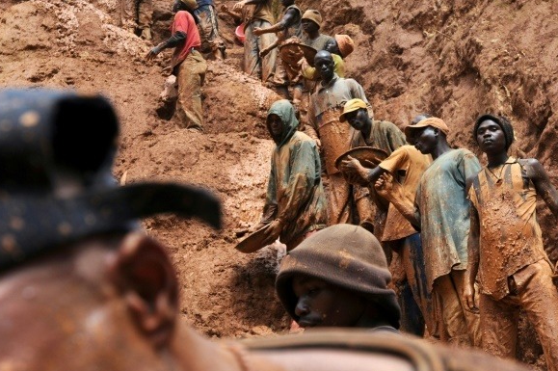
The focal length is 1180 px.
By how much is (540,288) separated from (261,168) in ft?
17.4

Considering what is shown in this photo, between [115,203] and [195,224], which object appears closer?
[115,203]

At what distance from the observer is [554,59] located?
12601mm

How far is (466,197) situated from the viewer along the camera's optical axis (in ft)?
29.8

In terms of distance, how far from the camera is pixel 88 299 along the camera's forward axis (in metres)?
1.22

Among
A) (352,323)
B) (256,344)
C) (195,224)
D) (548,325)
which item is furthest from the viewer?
(195,224)

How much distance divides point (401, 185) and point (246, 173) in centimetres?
318

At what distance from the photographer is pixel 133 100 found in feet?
48.5

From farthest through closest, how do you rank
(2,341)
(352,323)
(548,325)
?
(548,325) → (352,323) → (2,341)

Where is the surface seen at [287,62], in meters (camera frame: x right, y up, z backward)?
(0.11, 1.55, -14.83)

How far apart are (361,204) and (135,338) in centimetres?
1037

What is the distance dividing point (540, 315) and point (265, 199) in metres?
4.40

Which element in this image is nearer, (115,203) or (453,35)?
(115,203)

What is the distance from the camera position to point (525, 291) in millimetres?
8293

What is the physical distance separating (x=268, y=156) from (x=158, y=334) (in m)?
12.0

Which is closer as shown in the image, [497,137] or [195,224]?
[497,137]

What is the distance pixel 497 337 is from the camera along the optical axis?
8.46 meters

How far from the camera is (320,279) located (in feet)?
13.7

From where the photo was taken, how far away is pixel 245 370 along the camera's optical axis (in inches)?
58.4

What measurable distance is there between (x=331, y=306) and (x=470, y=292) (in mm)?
4729

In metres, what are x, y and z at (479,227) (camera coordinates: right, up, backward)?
(1.46, -0.31, -8.66)

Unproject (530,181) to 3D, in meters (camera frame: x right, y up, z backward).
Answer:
(1.79, 0.03, -8.46)

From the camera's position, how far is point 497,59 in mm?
13495
